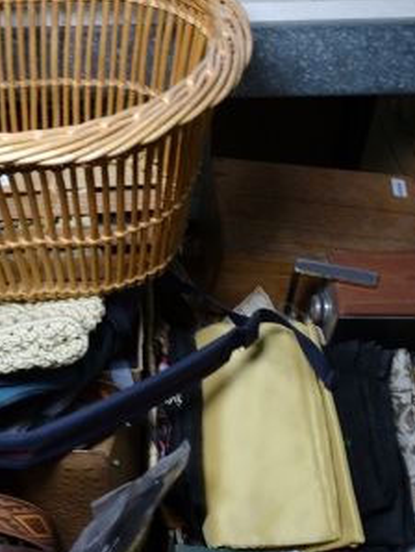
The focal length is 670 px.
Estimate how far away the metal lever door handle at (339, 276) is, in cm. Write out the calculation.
Endpoints: (284, 309), (379, 274)
Real span ≈ 15.6 cm
Span in pixels = sqrt((379 - 284)^2 + (309 - 274)^2) = 101 px
Depth = focal length * real span / span in pixels = 670 * 15.6 / 101 = 103.5 cm
